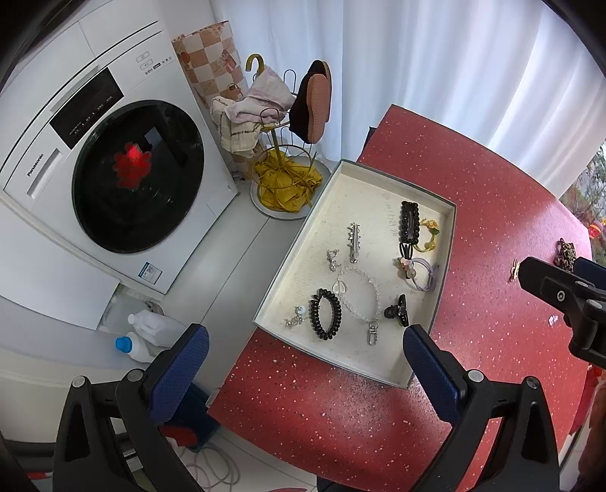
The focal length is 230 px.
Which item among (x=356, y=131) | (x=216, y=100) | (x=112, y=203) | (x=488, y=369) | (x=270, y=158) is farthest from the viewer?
(x=270, y=158)

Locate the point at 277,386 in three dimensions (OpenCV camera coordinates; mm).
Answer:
(-36, 167, 271)

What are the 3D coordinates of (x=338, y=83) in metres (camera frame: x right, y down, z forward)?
(0.106, -0.560, 0.591)

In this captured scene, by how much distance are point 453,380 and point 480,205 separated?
0.43m

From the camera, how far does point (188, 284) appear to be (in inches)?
36.45

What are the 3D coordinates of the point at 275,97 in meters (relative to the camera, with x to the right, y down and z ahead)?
(-0.093, -0.494, 0.591)

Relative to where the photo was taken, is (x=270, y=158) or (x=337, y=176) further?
(x=270, y=158)

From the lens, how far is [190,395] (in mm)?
702

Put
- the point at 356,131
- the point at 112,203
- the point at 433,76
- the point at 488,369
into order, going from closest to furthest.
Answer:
the point at 488,369 < the point at 433,76 < the point at 112,203 < the point at 356,131

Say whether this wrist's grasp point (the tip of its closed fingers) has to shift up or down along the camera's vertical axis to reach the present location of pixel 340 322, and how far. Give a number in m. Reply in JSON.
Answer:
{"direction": "down", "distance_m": 0.048}

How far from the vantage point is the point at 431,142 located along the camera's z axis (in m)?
0.42

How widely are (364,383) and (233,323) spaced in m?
0.70

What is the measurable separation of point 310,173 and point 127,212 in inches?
29.82

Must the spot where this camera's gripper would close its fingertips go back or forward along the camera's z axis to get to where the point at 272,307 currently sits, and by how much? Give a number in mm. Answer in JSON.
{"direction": "forward", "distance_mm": 177}

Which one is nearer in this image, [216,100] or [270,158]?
[216,100]

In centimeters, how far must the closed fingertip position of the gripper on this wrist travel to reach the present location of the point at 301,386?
19.0

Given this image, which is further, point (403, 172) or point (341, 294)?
point (403, 172)

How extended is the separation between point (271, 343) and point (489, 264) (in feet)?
1.22

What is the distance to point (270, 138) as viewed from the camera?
99.1 cm

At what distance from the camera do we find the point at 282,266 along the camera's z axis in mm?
297

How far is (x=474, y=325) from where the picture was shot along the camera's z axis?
274 mm

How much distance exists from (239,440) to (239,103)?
1169 millimetres

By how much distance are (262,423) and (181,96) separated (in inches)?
32.80

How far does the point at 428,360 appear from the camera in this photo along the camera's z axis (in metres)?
0.08

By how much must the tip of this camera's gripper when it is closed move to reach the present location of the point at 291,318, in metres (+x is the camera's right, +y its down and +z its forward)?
(-0.018, 0.044, 0.171)

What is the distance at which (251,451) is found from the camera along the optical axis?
679mm

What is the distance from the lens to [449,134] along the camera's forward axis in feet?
1.43
